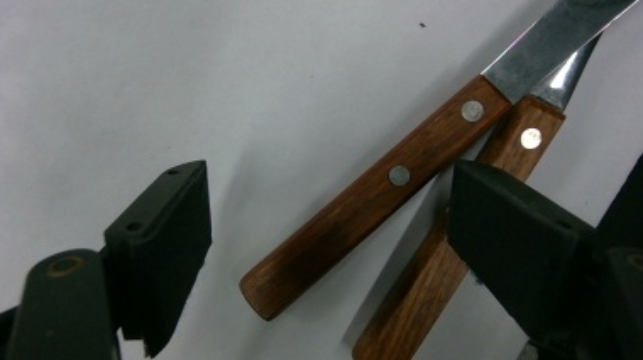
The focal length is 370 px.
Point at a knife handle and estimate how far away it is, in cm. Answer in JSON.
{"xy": [327, 237], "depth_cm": 11.6}
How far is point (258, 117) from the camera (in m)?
0.120
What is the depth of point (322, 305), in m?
0.127
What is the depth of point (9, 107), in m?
0.122
